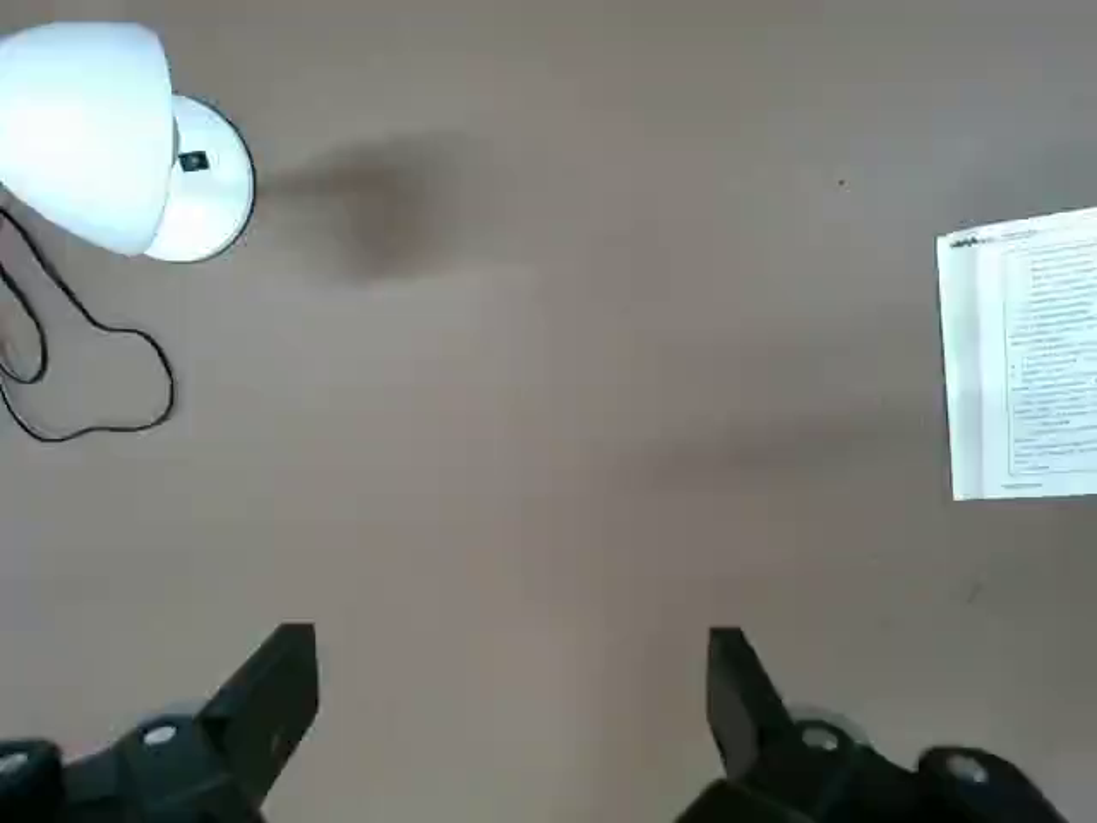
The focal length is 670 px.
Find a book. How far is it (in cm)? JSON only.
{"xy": [1015, 282], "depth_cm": 55.4}
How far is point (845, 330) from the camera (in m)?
0.586
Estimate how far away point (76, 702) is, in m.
0.670
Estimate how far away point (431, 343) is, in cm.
59.9
